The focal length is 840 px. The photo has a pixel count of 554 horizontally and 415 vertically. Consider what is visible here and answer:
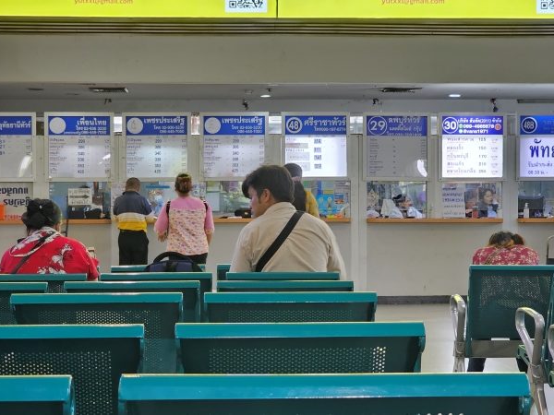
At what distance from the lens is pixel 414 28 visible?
927cm

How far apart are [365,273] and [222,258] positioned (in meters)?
1.72

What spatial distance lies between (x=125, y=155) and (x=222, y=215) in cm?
135

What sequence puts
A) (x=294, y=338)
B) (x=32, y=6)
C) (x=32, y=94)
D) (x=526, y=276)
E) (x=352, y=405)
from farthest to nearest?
(x=32, y=94)
(x=32, y=6)
(x=526, y=276)
(x=294, y=338)
(x=352, y=405)

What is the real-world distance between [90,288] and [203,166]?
22.3 ft

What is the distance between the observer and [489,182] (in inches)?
402

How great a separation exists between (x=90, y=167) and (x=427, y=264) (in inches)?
164

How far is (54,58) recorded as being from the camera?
30.0 ft

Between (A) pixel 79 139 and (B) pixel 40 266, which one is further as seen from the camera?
(A) pixel 79 139

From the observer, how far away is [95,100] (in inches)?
508

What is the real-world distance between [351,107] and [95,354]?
11.9m

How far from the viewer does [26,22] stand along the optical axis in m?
9.07

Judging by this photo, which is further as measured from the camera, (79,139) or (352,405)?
(79,139)

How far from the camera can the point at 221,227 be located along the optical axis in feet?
32.7

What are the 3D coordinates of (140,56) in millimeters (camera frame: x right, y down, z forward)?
(-1487, -1649, 9183)

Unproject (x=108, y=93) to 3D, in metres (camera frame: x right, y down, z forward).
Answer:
(-2.26, -1.53, 11.26)

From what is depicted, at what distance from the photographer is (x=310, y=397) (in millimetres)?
1330

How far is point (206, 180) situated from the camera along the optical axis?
32.8 ft

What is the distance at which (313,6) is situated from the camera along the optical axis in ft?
29.2

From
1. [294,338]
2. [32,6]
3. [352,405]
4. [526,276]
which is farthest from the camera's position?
[32,6]

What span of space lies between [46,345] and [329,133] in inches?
324

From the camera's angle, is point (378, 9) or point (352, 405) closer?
point (352, 405)

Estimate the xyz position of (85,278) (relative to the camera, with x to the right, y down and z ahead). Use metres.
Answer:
(-0.92, 0.34, 4.02)
